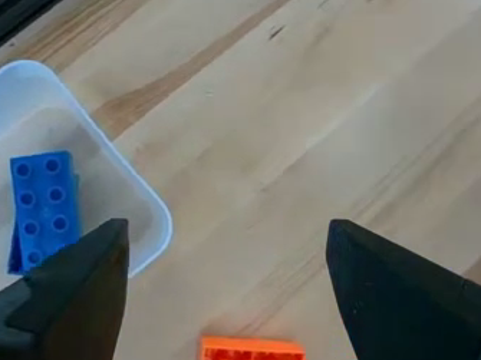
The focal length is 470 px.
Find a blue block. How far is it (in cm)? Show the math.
Position in the image: (45, 181)
Edges: (16, 212), (78, 212)
Size in the image = 78 - 16 = 62 px
Physical size ≈ 3.3 cm
Depth = focal length · physical size / size in the image = 470 · 3.3 / 62 = 25.0 cm
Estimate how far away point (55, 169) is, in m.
0.258
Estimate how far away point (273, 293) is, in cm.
30.5
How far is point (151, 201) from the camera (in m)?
0.304
